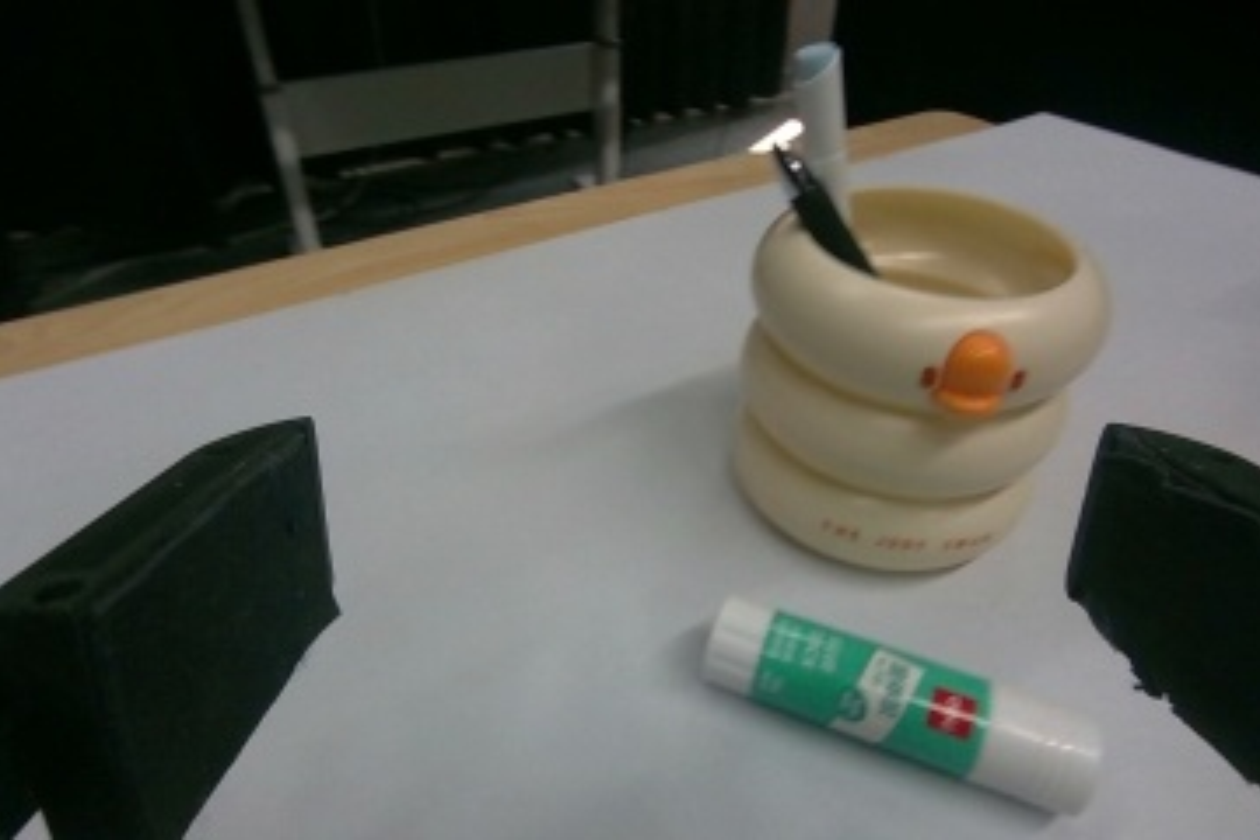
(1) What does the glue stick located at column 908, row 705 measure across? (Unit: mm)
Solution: 24 millimetres.
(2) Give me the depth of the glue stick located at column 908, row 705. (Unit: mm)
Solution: 190 millimetres.
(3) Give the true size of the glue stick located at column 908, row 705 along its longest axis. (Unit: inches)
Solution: 3.8 inches.
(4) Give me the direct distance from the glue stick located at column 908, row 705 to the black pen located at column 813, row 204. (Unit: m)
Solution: 0.138 metres.
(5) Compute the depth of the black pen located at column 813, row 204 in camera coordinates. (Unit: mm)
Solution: 218 millimetres.
